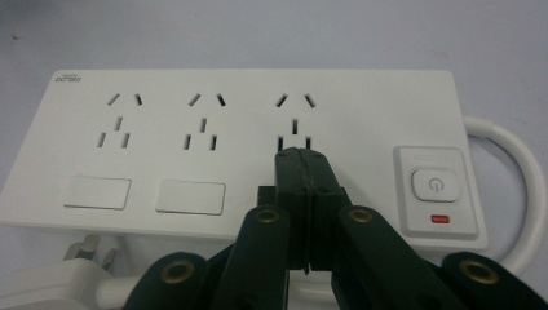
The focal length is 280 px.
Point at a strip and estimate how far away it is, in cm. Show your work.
Location: (239, 149)
Endpoints: (23, 146), (471, 162)
Span in pixels = √((471 − 23)² + (162 − 146)²) = 448 px
True span ≈ 20.9 cm
Depth = focal length × true span / span in pixels = 280 × 20.9 / 448 = 13.1 cm
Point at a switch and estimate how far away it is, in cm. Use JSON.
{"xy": [434, 182], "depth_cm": 11.3}
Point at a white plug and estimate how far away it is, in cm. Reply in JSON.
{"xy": [58, 277], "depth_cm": 10.5}
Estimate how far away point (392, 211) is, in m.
0.113
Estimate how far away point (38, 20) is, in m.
0.209
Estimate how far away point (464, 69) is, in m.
0.164
